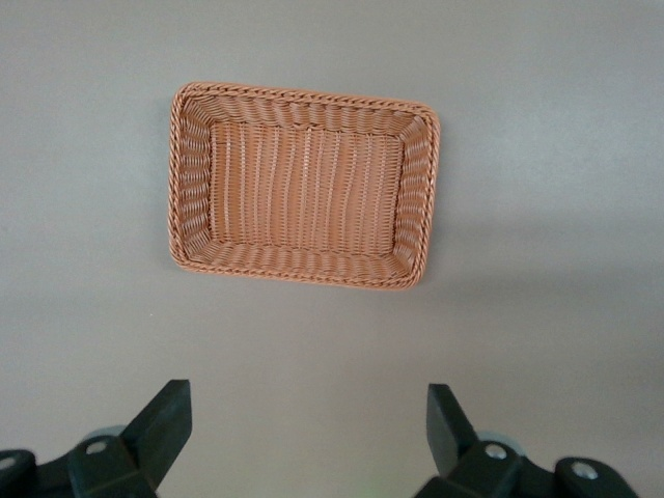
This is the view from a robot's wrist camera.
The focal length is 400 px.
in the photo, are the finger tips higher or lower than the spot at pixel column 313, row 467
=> higher
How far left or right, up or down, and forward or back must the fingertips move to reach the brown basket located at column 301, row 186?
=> left 3.9 centimetres; up 12.2 centimetres; forward 42.4 centimetres
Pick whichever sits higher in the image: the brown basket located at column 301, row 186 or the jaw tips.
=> the brown basket located at column 301, row 186
